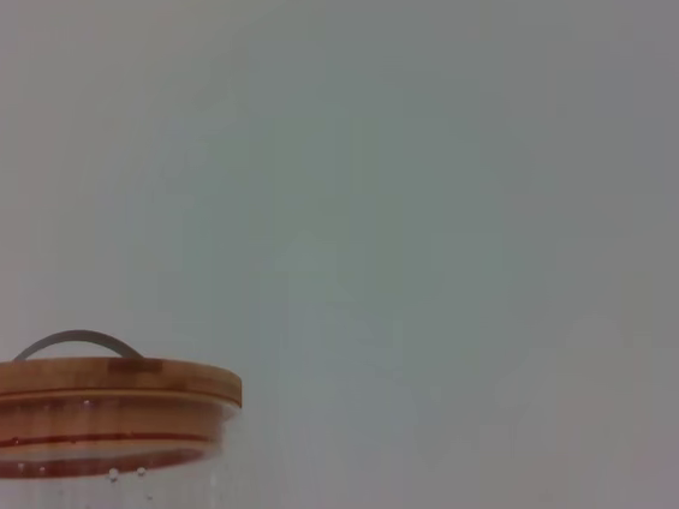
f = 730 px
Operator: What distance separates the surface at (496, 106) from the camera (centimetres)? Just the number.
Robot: 44.7
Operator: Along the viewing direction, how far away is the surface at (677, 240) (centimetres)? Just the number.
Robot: 43.1
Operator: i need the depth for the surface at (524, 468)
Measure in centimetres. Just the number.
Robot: 40.6
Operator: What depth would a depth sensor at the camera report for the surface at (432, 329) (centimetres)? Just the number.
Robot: 42.1
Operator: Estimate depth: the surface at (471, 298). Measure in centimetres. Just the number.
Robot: 42.4
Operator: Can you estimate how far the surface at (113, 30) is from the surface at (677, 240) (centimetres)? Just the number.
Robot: 36.4
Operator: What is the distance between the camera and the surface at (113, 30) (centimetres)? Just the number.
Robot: 45.7
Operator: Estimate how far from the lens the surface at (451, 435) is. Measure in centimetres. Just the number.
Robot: 41.0
